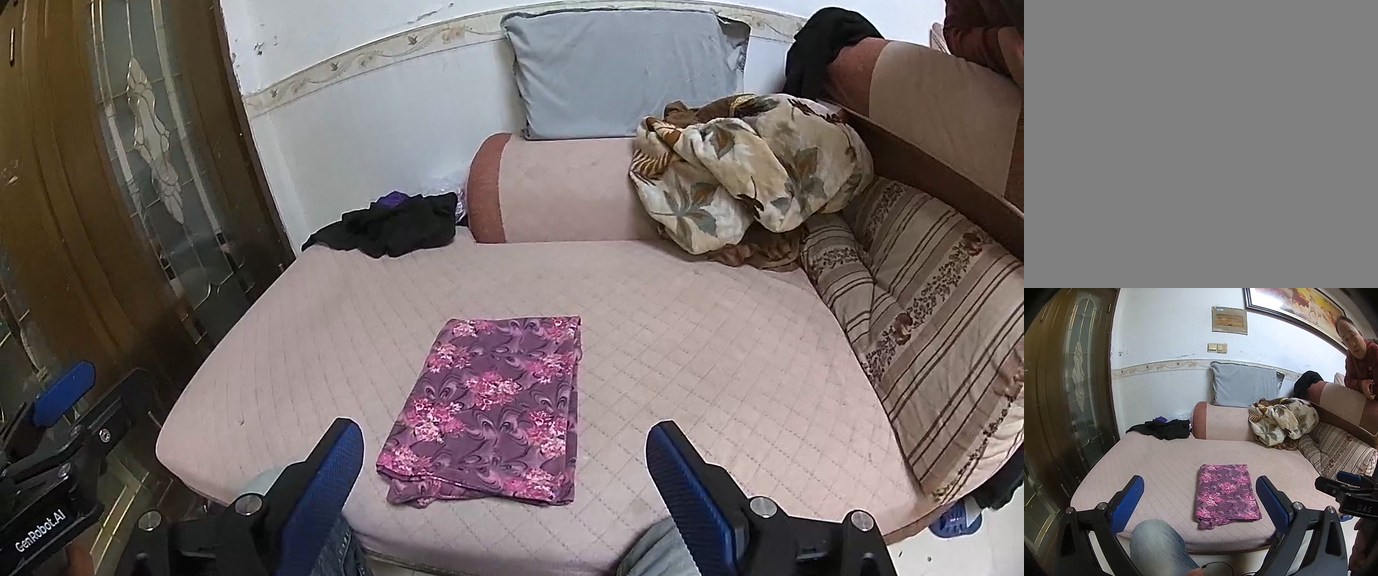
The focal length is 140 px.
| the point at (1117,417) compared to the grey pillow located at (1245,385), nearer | grey pillow located at (1245,385) |
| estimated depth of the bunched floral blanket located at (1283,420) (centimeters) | 74 |
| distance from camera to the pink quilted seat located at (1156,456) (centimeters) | 70 |
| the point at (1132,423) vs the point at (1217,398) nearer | point at (1217,398) |
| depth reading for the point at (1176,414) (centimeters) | 117 |
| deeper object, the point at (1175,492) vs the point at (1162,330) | point at (1162,330) |
